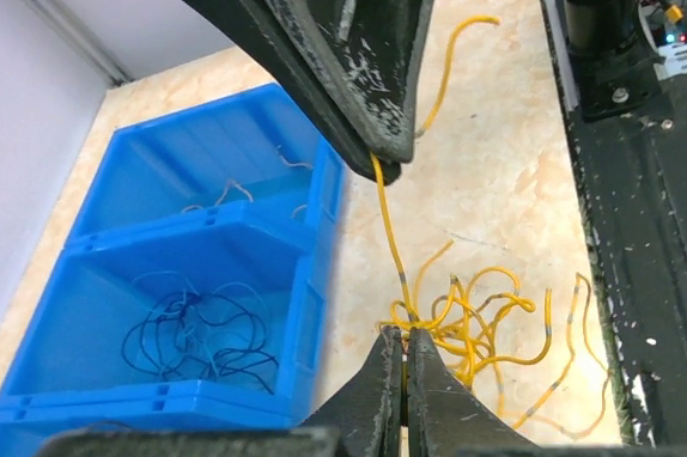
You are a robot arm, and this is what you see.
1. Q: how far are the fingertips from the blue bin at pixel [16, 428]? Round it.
Around 41 cm
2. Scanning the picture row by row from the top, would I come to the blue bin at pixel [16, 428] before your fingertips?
No
